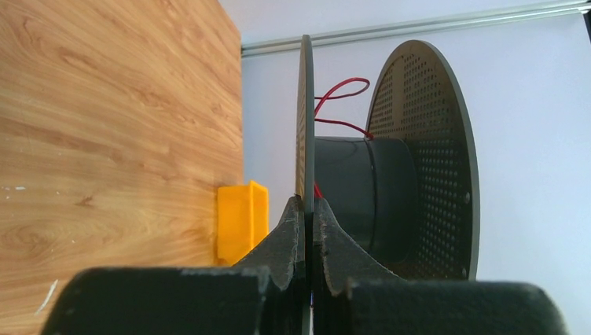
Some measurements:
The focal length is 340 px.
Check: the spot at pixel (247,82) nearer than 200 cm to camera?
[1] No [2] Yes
2
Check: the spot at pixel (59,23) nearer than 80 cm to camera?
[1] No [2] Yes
2
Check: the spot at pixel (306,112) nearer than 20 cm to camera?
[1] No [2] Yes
2
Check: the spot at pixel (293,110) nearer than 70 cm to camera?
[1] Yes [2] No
2
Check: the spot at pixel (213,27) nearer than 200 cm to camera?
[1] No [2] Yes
2
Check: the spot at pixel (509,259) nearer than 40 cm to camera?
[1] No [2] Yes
1
